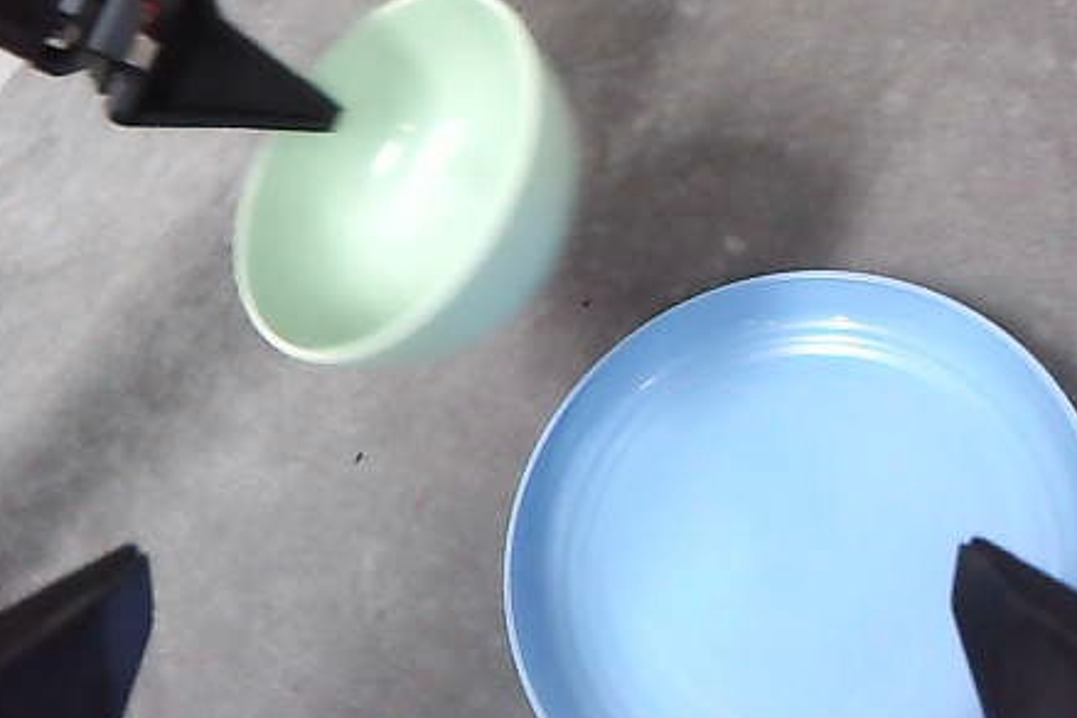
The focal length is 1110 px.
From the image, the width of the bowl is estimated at 134 mm.
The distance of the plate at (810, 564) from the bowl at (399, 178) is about 209 mm.
